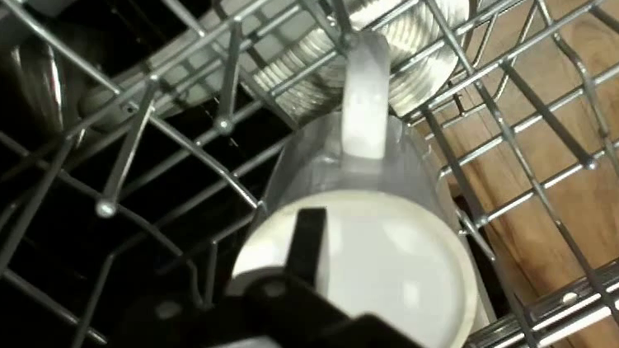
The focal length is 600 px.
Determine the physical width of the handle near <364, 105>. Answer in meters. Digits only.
0.014
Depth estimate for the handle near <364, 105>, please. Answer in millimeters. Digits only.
191
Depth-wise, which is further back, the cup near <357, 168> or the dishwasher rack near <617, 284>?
dishwasher rack
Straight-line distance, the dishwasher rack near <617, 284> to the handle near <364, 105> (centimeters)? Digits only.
18.5
